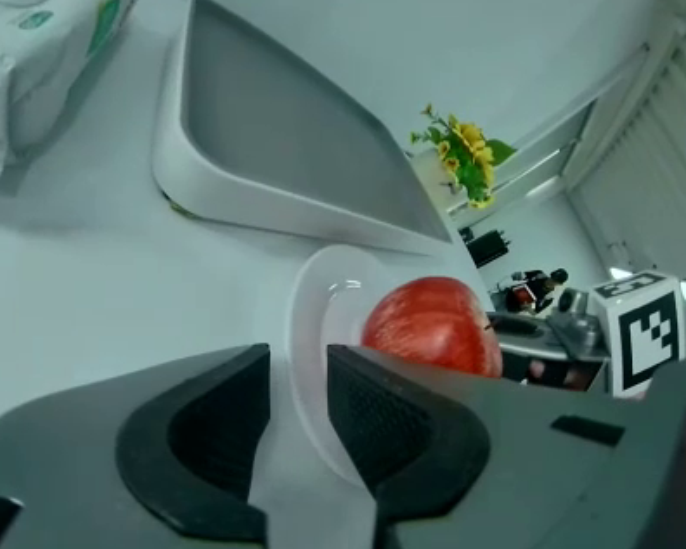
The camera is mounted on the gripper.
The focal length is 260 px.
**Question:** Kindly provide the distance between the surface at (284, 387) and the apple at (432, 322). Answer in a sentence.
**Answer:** The segment joining the surface at (284, 387) and the apple at (432, 322) has a length of 78 mm.

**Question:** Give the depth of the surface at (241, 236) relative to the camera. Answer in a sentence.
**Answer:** The z-distance from the camera to the surface at (241, 236) is 131 mm.

